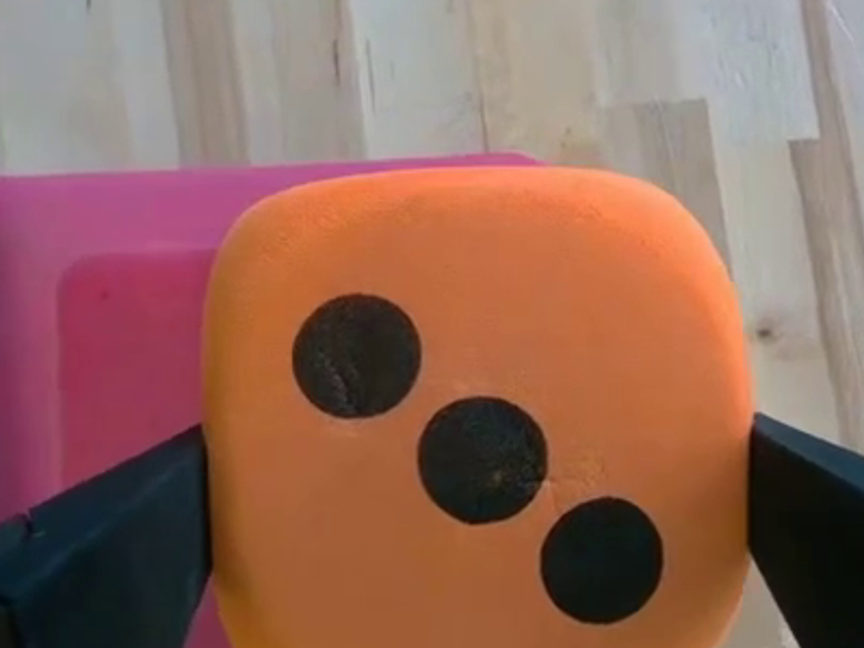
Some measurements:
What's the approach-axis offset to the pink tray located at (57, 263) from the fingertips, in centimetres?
Roughly 12.9 centimetres.

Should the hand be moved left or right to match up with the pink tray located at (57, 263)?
Left.

